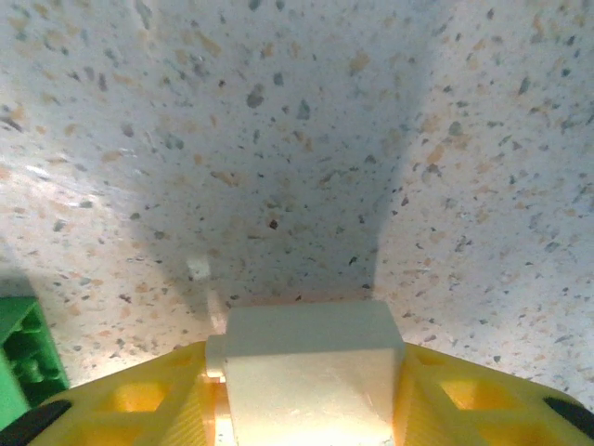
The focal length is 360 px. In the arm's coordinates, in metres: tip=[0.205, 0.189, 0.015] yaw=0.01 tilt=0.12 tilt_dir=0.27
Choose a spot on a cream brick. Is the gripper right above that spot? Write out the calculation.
Cream brick: pixel (306, 372)
Where the gripper would land: (303, 361)
Gap right in the image ≈ 0.000 m
Gap up in the image ≈ 0.008 m (as if seen from straight overhead; perspective puts the point's pixel below the landing spot)
Image right, in the arm's axes = (cos(yaw), sin(yaw)) = (cos(0.01), sin(0.01)) = (1.000, 0.010)
Image up, in the arm's axes = (-sin(yaw), cos(yaw)) = (-0.010, 1.000)
Move = gap right · image right + gap up · image up = 0.000 · (1.000, 0.010) + 0.008 · (-0.010, 1.000) = (0.000, 0.008) m
Target = tip + move = (0.205, 0.189) + (0.000, 0.008) = (0.205, 0.197) m
Distance to move = √(0.000² + 0.008²) = 0.008 m
Lined up (within 0.02 m)? 0.008 < 0.02, so yes
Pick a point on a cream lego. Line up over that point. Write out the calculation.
Cream lego: pixel (306, 353)
Where the gripper would land: (303, 361)
Gap right in the image ≈ 0.000 m
Gap up in the image ≈ 0.013 m
Image right, in the arm's axes = (cos(yaw), sin(yaw)) = (cos(0.01), sin(0.01)) = (1.000, 0.010)
Image up, in the arm's axes = (-sin(yaw), cos(yaw)) = (-0.010, 1.000)
Move = gap right · image right + gap up · image up = 0.000 · (1.000, 0.010) + 0.013 · (-0.010, 1.000) = (0.000, 0.013) m
Target = tip + move = (0.205, 0.189) + (0.000, 0.013) = (0.205, 0.202) m
Distance to move = √(0.000² + 0.013²) = 0.013 m
Lined up before moving (within 0.02 m)? 0.013 < 0.02, so yes
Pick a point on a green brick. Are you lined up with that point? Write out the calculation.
Green brick: pixel (23, 358)
Where the gripper would land: (303, 361)
Gap right in the image ≈ -0.064 m
Gap up in the image ≈ 0.010 m
Image right, in the arm's axes = (cos(yaw), sin(yaw)) = (cos(0.01), sin(0.01)) = (1.000, 0.010)
Image up, in the arm's axes = (-sin(yaw), cos(yaw)) = (-0.010, 1.000)
Move = gap right · image right + gap up · image up = -0.064 · (1.000, 0.010) + 0.010 · (-0.010, 1.000) = (-0.064, 0.009) m
Target = tip + move = (0.205, 0.189) + (-0.064, 0.009) = (0.141, 0.198) m
Distance to move = √((-0.064)² + 0.009²) = 0.065 m
Lined up (within 0.02 m)? 0.065 ≥ 0.02, so no
